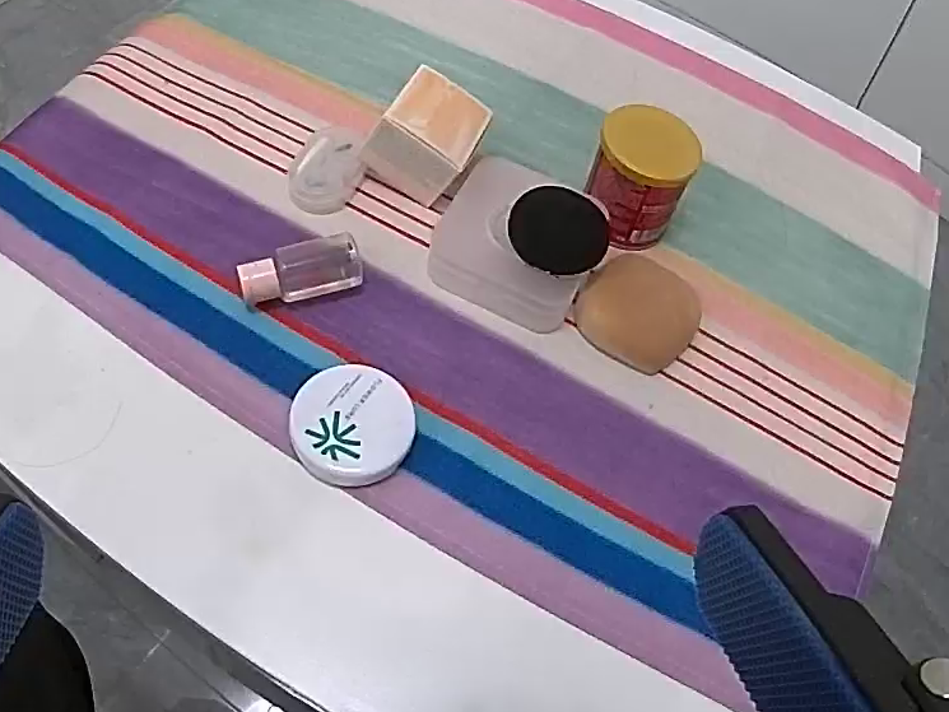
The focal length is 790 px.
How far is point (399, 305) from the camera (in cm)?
40.1
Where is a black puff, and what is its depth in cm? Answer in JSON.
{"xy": [559, 229], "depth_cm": 38.6}
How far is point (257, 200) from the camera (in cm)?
43.8
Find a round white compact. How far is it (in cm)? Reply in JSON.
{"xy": [352, 427], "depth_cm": 34.3}
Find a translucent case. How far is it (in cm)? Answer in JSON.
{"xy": [489, 255], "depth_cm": 39.0}
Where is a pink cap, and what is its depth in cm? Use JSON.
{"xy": [259, 282], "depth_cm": 38.3}
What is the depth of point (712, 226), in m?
0.439
